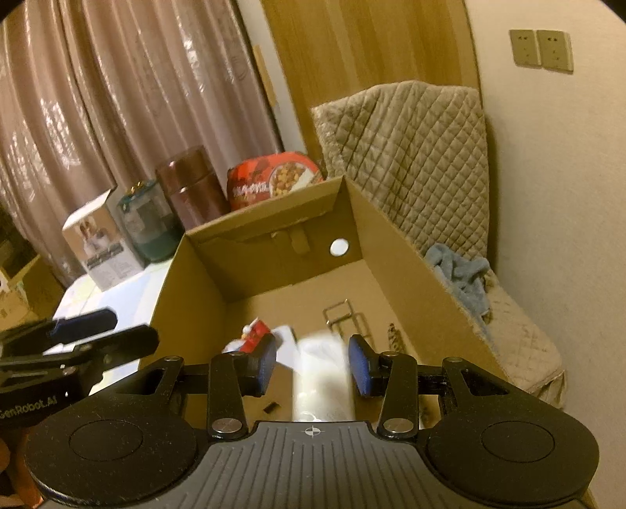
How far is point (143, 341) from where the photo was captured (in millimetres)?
144

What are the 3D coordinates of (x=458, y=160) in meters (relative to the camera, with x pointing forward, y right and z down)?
(0.598, 0.348, -0.261)

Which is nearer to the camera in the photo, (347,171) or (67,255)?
(347,171)

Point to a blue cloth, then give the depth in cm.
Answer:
(462, 274), 60.9 cm

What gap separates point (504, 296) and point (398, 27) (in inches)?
28.17

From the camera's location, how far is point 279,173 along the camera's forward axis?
514 millimetres

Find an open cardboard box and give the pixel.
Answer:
(391, 251)

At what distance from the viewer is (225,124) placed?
1.227 meters

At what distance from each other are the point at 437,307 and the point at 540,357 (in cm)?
56.0

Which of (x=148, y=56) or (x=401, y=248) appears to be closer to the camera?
(x=401, y=248)

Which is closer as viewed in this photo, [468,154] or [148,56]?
[468,154]

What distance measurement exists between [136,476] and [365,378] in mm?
78

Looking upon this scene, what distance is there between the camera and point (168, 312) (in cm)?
24.6

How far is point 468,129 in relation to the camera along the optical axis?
558mm

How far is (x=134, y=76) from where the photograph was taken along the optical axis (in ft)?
3.291

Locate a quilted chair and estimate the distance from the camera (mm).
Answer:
[411,149], 579 mm

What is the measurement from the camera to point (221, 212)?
0.545 metres

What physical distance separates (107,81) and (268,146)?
93.3 centimetres

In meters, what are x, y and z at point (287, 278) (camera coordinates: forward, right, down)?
(0.401, -0.033, 0.010)

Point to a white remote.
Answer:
(323, 372)

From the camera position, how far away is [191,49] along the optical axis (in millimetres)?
958
